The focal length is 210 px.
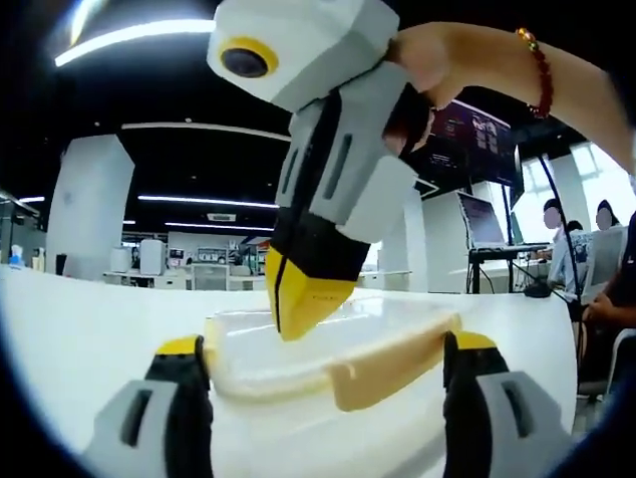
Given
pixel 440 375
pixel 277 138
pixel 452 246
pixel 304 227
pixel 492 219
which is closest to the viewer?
pixel 304 227

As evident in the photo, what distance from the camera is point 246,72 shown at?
0.067m

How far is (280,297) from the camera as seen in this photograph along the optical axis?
9.4 cm

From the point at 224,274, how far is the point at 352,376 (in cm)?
232.6

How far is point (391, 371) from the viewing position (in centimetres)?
8.3

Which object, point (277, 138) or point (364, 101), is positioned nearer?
point (364, 101)

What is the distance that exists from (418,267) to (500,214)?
2.050 m

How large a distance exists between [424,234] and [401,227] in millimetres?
603

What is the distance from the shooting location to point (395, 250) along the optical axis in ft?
13.530

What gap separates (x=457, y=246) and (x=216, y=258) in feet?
19.754

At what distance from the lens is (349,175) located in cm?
6.5

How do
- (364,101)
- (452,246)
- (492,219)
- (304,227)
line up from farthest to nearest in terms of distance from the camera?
(452,246) → (492,219) → (304,227) → (364,101)

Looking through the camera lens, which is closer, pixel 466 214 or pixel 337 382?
pixel 337 382

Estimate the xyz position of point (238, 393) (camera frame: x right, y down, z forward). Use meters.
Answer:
(-0.031, 0.060, 0.062)

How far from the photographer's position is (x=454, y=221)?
12.681 feet

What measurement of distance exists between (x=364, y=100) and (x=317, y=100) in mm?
38

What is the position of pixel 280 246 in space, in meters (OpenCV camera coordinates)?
(-0.018, 0.004, 0.101)

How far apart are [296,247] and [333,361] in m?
0.050

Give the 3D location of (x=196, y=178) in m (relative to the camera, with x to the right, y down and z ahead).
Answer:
(-2.444, -1.205, 3.611)

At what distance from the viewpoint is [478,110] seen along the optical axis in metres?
0.624

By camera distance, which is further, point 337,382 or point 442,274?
point 442,274

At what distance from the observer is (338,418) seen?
117mm

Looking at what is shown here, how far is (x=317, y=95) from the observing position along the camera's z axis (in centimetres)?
8.3
